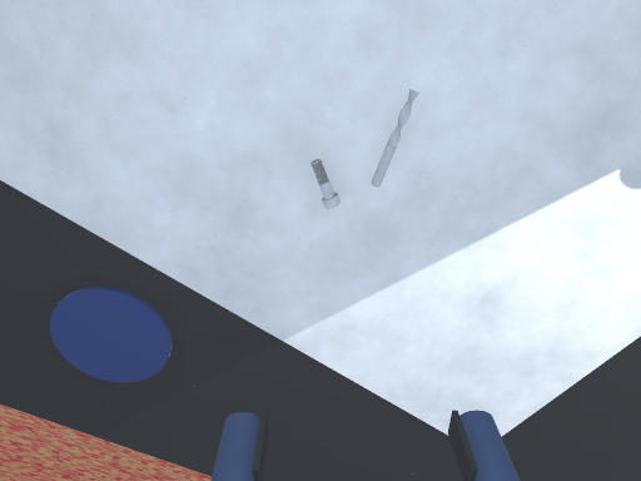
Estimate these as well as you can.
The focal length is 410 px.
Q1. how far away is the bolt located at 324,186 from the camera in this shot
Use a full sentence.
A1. From the viewpoint of this photo, the bolt located at 324,186 is 29.1 cm away.

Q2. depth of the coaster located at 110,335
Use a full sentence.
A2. The z-distance from the camera to the coaster located at 110,335 is 35.9 cm.

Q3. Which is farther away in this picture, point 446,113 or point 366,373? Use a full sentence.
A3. Between point 446,113 and point 366,373, the greater distance from the camera belongs to point 366,373.

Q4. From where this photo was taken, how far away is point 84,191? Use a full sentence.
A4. The estimated depth of point 84,191 from the camera is 30.3 cm.

